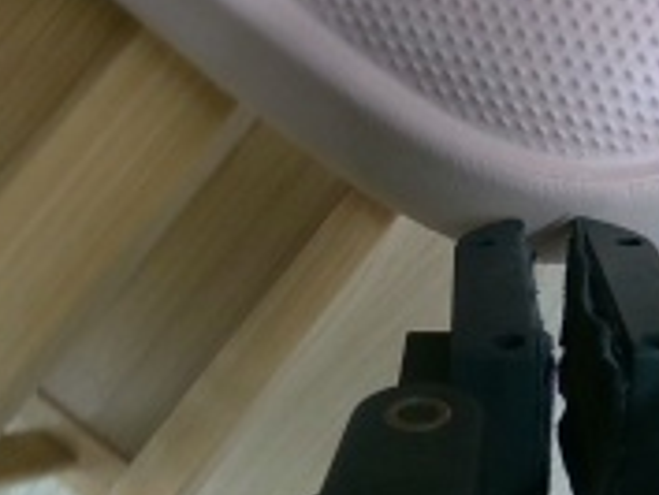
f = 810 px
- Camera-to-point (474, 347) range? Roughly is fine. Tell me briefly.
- The distance between the lens and point (474, 347) is 9 centimetres.
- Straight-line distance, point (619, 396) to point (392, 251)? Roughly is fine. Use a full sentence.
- The segment joining point (619, 396) and point (392, 251) has a length of 24 centimetres.
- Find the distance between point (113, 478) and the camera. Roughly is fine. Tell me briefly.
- The depth at point (113, 478) is 31 centimetres.
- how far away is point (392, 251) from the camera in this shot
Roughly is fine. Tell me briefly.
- Looking through the camera, point (392, 251) is about 32 centimetres away.
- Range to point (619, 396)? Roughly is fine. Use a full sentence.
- In this image, the depth of point (619, 396) is roughly 8 centimetres.
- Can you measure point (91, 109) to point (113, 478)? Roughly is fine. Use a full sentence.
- Measured point to point, point (91, 109) and point (113, 478) are 20 centimetres apart.
